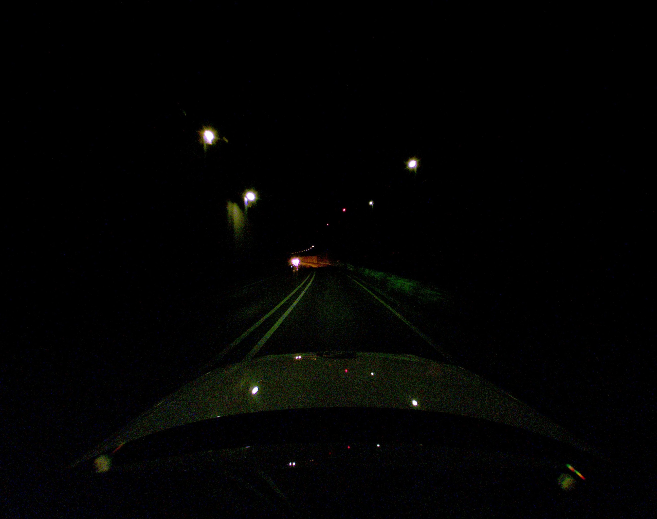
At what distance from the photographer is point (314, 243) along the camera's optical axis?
2162 inches

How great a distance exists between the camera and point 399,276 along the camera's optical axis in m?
9.77

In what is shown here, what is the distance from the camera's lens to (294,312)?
686cm

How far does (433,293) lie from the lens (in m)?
6.54

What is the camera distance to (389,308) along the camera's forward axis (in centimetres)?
735

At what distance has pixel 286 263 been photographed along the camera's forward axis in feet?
146

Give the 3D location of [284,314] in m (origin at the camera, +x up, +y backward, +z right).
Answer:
(-1.50, -6.61, -1.31)

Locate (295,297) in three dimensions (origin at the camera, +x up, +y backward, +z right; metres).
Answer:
(-1.50, -9.62, -1.46)

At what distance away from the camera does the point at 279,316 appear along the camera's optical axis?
20.6 feet

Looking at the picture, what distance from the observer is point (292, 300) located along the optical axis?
8766 mm

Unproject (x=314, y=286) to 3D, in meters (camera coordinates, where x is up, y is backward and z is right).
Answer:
(-1.56, -13.72, -1.05)

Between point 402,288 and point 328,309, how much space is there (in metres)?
3.26

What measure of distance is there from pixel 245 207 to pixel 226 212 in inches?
166

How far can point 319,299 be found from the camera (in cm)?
920
